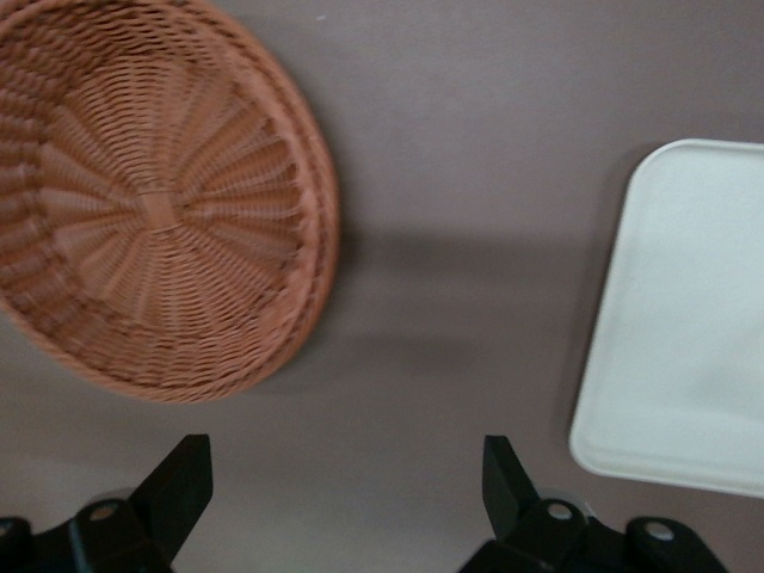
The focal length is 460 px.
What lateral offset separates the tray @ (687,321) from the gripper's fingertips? Close to 24.1 cm right.
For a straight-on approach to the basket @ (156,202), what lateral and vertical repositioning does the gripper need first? Move 16.4 cm left and 8.9 cm up.
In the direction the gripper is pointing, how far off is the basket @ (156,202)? 21.3 cm ahead.
